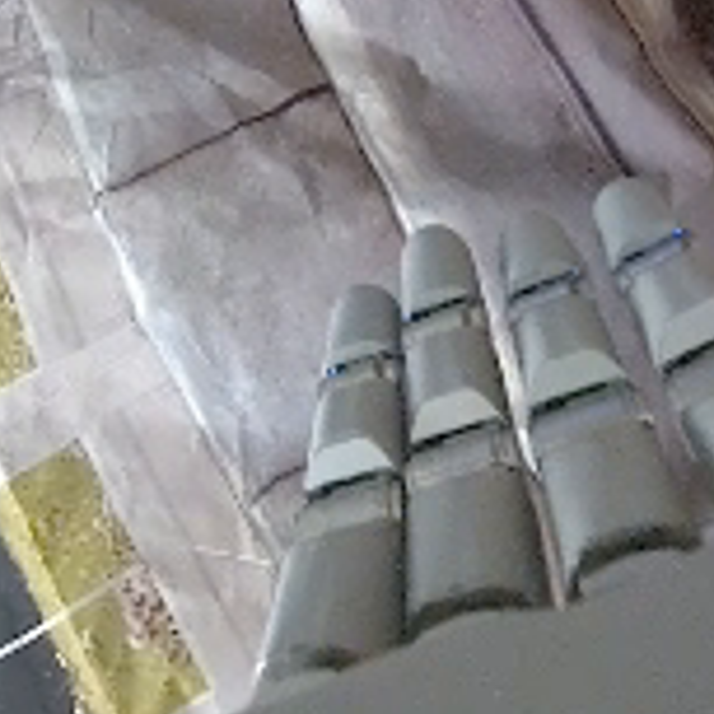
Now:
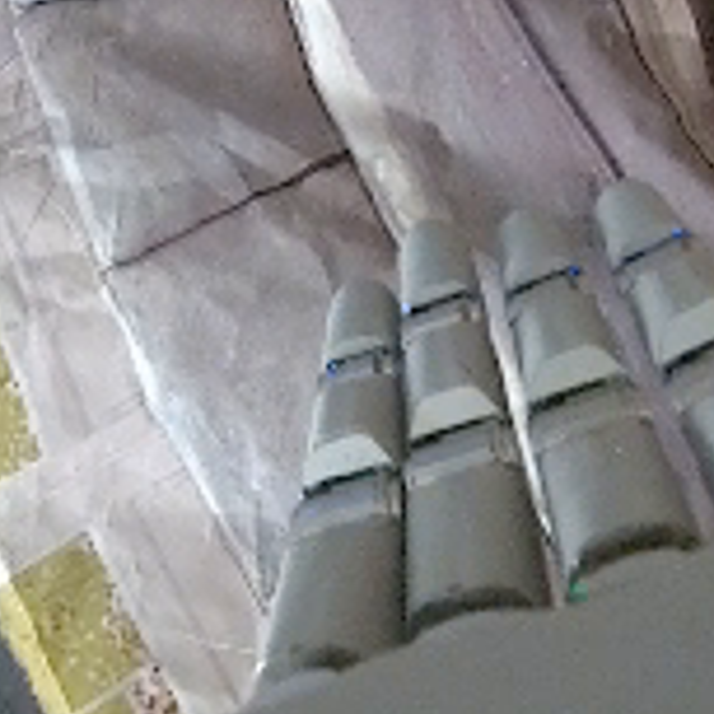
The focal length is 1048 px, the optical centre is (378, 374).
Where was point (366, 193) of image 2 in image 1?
[346, 122]
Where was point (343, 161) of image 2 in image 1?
[325, 92]
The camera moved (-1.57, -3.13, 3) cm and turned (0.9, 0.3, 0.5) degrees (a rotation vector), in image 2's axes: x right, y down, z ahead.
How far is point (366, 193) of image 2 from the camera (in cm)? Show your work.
In image 1: (346, 122)
Lens distortion: small, but non-square pixels can throw off triangulation
Depth ≈ 55.6 cm
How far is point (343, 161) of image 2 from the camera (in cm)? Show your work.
In image 1: (325, 92)
Lens distortion: small, but non-square pixels can throw off triangulation
Depth ≈ 56.6 cm
